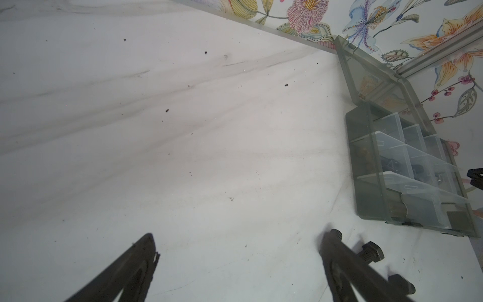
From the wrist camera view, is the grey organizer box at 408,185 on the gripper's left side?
no
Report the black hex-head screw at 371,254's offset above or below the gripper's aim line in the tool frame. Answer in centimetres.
The up/down move of the end effector in its own frame that lines it up with the black hex-head screw at 371,254 is 15.3 centimetres down.
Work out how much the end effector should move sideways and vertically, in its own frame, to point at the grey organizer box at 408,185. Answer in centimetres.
The sideways and vertical offset from the gripper's axis to the grey organizer box at 408,185 is 29.3 centimetres to the right and 9.9 centimetres down.
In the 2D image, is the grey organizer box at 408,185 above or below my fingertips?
In the 2D image, the grey organizer box at 408,185 is above the fingertips.
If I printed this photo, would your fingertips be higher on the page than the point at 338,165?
No.
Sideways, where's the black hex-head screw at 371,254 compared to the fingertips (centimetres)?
For the black hex-head screw at 371,254: 19.2 centimetres to the right.
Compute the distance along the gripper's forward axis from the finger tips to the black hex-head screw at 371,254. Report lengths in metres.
0.090 metres or so.
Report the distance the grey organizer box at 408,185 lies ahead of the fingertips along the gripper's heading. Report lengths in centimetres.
Looks like 17.0 centimetres.
